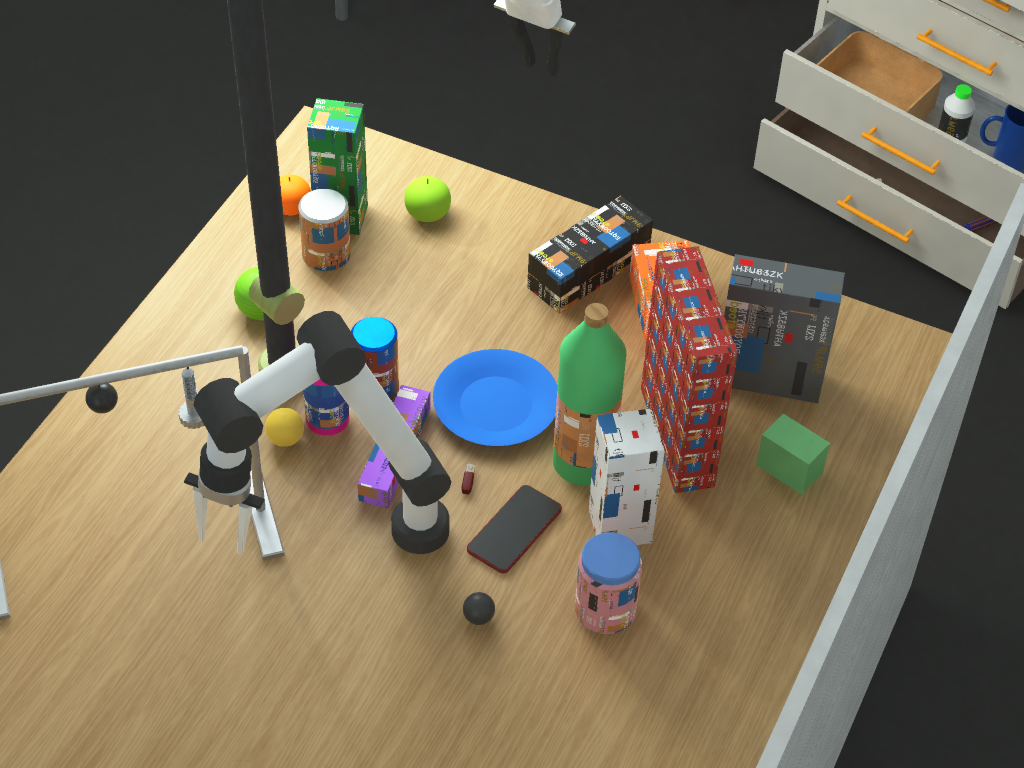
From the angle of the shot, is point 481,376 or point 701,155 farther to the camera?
point 701,155

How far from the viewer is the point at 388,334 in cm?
279.5

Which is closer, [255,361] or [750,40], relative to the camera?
[255,361]

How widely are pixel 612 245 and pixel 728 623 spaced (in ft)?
2.104

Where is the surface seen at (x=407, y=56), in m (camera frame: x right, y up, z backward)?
(-0.228, 0.714, -4.353)

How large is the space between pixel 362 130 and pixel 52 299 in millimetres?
1116

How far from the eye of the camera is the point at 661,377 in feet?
9.058

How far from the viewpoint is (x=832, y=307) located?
2.739 m

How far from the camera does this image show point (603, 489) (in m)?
2.626

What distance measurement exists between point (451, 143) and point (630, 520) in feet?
5.501

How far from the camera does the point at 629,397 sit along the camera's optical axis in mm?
2892

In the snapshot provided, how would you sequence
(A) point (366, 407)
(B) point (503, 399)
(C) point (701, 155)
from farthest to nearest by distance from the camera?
(C) point (701, 155) > (B) point (503, 399) > (A) point (366, 407)

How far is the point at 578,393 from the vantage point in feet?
8.662

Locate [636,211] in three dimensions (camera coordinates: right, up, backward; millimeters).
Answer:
(189, 262, -3034)

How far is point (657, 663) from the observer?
2.599m

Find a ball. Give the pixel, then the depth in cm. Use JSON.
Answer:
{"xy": [478, 608], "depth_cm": 260.0}

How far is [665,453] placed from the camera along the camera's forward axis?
2802 millimetres

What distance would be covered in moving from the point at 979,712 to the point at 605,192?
1.352 metres
